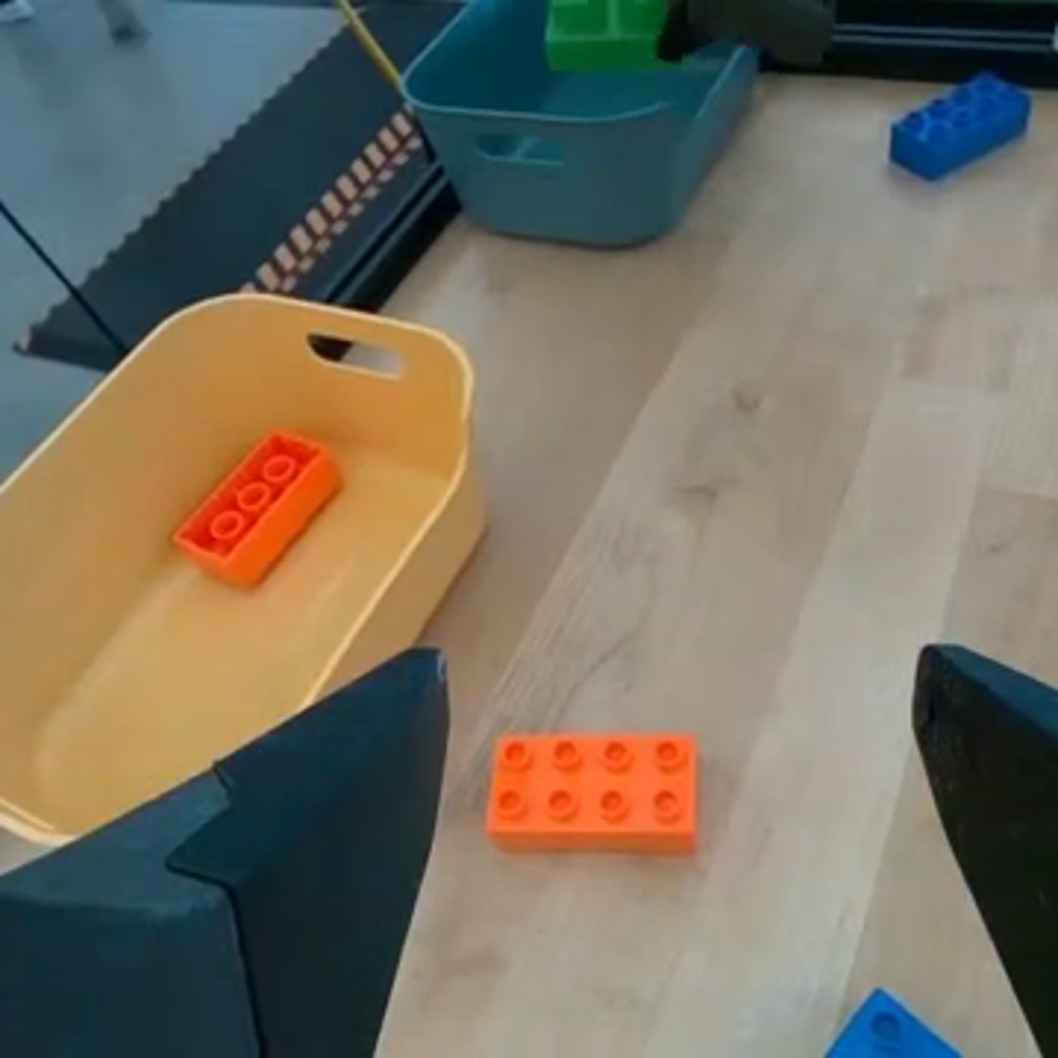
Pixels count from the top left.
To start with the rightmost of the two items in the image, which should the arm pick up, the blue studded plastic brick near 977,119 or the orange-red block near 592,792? the blue studded plastic brick
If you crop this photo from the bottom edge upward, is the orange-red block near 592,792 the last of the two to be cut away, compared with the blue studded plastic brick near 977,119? no
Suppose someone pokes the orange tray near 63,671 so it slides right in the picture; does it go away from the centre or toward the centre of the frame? toward the centre
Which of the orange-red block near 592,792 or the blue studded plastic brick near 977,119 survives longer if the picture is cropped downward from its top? the orange-red block
